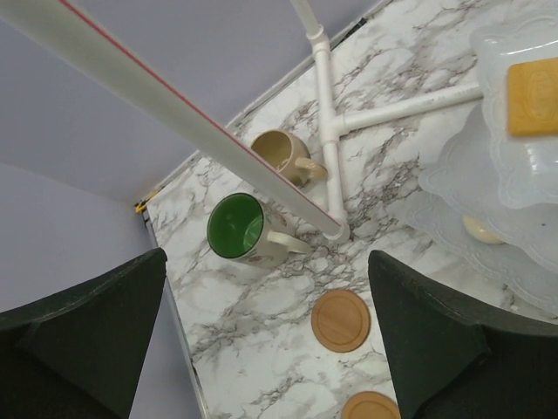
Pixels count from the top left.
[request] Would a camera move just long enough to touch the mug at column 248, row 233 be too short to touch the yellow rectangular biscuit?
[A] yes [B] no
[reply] B
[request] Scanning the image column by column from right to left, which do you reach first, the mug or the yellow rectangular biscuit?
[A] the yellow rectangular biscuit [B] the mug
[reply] A
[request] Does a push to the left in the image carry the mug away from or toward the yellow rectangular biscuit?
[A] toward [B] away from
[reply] B
